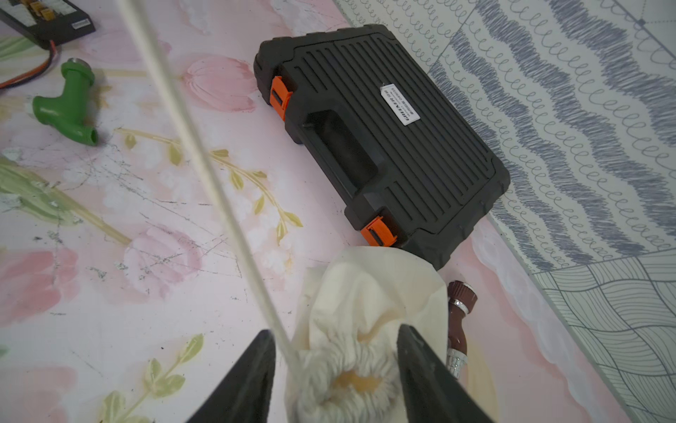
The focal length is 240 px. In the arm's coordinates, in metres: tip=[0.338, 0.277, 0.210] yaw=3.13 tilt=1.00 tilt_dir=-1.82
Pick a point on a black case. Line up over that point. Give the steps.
Black case: pixel (421, 173)
Spot straight below the gripper: (271, 342)
Gap right in the picture ~ 0.163 m
Gap up in the picture ~ 0.191 m
Picture right, in the arm's axes = (cos(yaw), sin(yaw)) = (cos(3.13), sin(3.13)) = (-1.000, 0.012)
Picture up, in the arm's axes = (-sin(yaw), cos(yaw)) = (-0.012, -1.000)
Move = gap right * picture right + gap up * picture up = 0.163 * (-1.000, 0.012) + 0.191 * (-0.012, -1.000) = (-0.165, -0.189) m
Target = tip + move = (0.338, 0.277) + (-0.165, -0.189) = (0.173, 0.088) m
Distance to move = sqrt((-0.165)**2 + (-0.189)**2) = 0.251 m
Lined up before moving (within 0.02 m)? 0.251 >= 0.02, so no
